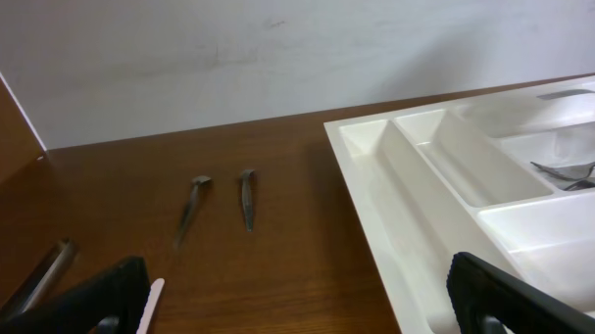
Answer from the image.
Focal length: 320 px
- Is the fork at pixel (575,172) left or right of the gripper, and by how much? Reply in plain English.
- 312 mm to the right or so.
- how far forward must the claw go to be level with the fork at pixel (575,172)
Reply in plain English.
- Looks like 244 mm.
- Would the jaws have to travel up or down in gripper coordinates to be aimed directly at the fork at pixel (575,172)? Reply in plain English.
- It's down.
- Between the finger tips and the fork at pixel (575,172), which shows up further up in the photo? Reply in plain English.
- In the photo, the fork at pixel (575,172) appears further up.
